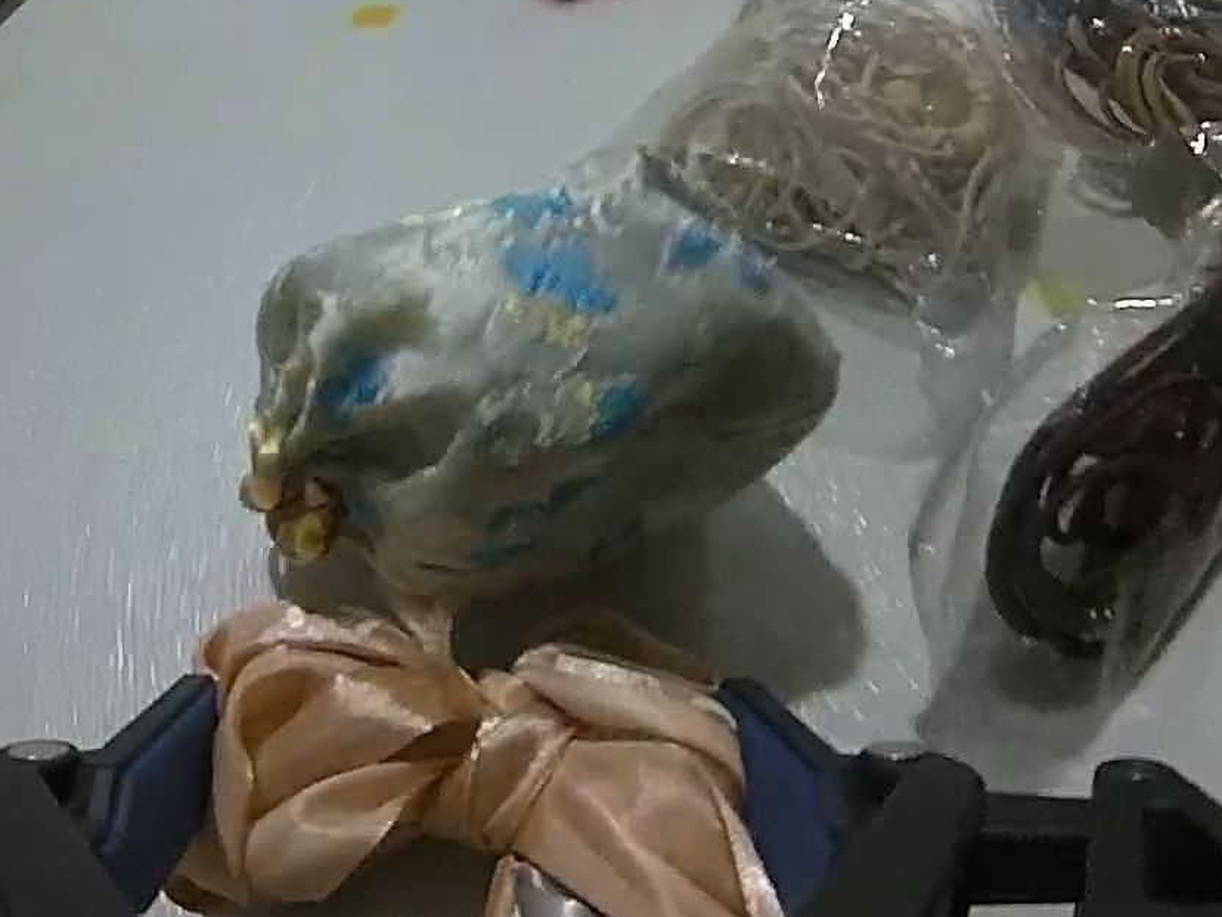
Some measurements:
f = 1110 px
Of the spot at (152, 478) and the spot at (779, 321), the spot at (152, 478) is lower.
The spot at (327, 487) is 4 cm above the table.
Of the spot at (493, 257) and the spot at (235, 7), the spot at (235, 7) is lower.
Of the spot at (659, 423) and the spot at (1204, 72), the spot at (659, 423) is higher.
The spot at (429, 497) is 5 cm above the table.
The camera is 17 cm above the table.
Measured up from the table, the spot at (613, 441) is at 5 cm.
